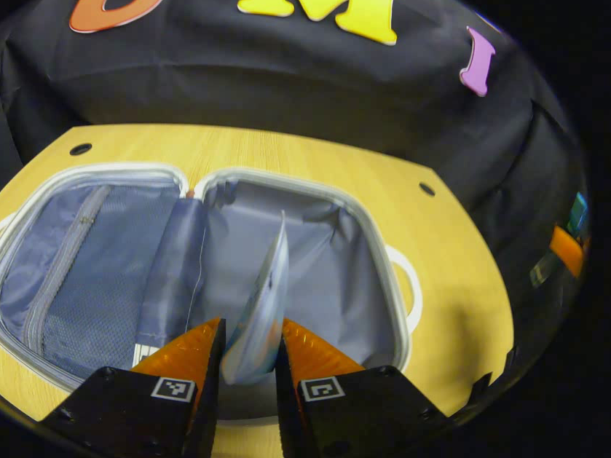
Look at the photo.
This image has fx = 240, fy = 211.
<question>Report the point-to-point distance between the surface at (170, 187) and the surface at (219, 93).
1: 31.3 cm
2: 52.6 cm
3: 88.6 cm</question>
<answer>1: 31.3 cm</answer>
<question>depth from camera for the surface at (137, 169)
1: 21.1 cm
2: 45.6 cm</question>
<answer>1: 21.1 cm</answer>
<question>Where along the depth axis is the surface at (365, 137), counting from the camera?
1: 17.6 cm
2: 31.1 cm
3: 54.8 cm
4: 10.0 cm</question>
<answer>3: 54.8 cm</answer>
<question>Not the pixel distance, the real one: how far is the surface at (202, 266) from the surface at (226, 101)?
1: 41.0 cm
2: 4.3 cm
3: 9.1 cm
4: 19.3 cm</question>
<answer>1: 41.0 cm</answer>
